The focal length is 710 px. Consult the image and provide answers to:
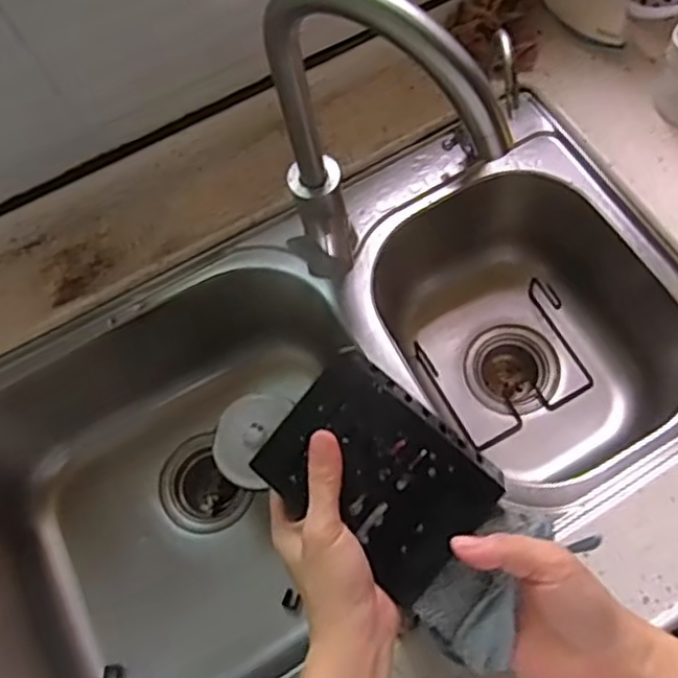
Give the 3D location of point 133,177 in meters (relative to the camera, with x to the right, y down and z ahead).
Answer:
(-0.206, -0.163, 0.713)

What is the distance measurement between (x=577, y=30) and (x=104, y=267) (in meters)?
0.551

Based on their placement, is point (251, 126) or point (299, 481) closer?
point (299, 481)

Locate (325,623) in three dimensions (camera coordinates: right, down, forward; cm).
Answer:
(-0.7, 15.2, 40.2)

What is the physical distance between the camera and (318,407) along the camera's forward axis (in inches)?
16.96

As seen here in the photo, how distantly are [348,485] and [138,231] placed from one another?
404mm

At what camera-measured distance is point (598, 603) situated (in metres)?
0.386

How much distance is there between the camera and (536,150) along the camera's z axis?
731mm

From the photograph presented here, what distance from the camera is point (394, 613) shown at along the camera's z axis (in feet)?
1.391

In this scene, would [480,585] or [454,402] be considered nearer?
[480,585]

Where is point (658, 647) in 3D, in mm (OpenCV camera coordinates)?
(171, 163, 388)

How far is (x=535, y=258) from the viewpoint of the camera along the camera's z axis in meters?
0.809

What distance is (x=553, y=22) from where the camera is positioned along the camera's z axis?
73.4cm

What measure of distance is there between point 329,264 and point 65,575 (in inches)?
17.28

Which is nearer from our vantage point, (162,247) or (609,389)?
(162,247)

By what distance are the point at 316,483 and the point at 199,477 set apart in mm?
474

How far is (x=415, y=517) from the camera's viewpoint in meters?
0.420

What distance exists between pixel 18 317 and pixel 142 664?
1.248 ft

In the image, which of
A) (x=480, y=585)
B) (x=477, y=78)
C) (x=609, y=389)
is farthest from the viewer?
(x=609, y=389)

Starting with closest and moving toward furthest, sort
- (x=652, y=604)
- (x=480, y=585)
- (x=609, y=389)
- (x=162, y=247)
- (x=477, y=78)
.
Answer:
1. (x=477, y=78)
2. (x=480, y=585)
3. (x=652, y=604)
4. (x=162, y=247)
5. (x=609, y=389)

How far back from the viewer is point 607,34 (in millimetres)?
700

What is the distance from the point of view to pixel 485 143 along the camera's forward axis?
393 millimetres

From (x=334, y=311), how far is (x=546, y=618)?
0.376m
